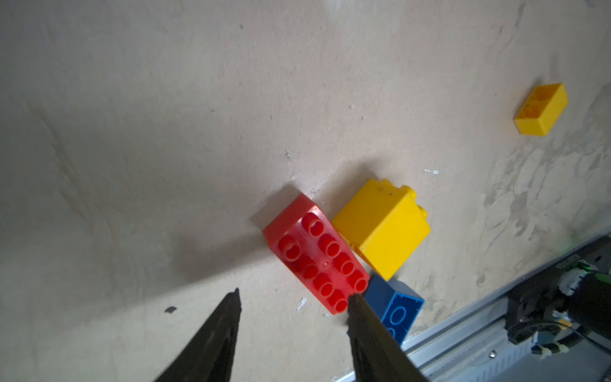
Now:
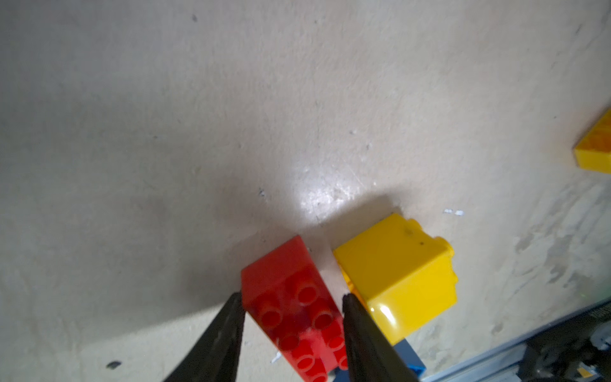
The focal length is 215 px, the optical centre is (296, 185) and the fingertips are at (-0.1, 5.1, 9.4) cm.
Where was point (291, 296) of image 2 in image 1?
[306, 233]
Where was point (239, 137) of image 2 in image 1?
[270, 111]
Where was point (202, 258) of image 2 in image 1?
[243, 210]
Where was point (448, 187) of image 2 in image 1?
[424, 150]
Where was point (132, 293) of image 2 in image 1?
[189, 241]
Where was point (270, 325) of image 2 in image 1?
[293, 258]
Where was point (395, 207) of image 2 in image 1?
[387, 166]
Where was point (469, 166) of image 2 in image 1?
[438, 133]
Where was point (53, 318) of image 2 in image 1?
[127, 264]
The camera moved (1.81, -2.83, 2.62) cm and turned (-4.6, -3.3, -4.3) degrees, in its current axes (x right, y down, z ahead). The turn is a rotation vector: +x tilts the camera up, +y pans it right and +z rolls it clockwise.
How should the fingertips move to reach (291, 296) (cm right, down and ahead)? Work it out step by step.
Match in image 1: (306, 233)
Lens distortion: small
Corrected for the turn = (306, 233) rotated by (4.6, 3.3, 4.3) degrees = (315, 216)
Parallax in y = 216 - 296 = -80 px
Pixels from centre = 216 - 185 = 31 px
Depth = (focal length · move down - pixels from centre · move ahead) / parallax = (215 · (-2.83) - 31 · 2.62) / (-80) = (-608.45 - 81.22) / (-80) = -689.67 / (-80) = 8.6 cm
Right of the camera ≈ -0.2 cm
Down from the camera ≈ 4.2 cm
Offset = (right, down, depth) - fingertips = (-0.2, 4.2, 8.6) - (-0.1, 5.1, 9.4) = (-0.1, -0.9, -0.8) cm
Between the fingers? maybe
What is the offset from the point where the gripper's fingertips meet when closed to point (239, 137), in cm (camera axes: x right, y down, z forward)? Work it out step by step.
Match in image 1: (270, 111)
Lens distortion: small
Corrected for the turn = (270, 111) rotated by (4.6, 3.3, 4.3) degrees = (288, 90)
Parallax in x = 288 - 239 = 49 px
Pixels from centre = 288 - 296 = -8 px
Depth = (focal length · move right - pixels from centre · move ahead) / parallax = (215 · 1.81 - (-8) · 2.62) / 49 = (389.15 - (-20.96)) / 49 = 410.11 / 49 = 8.4 cm
Right of the camera ≈ -2.2 cm
Down from the camera ≈ -1.7 cm
Offset = (right, down, depth) - fingertips = (-2.2, -1.7, 8.4) - (-0.1, 5.1, 9.4) = (-2.1, -6.8, -1.0) cm
Between the fingers? no
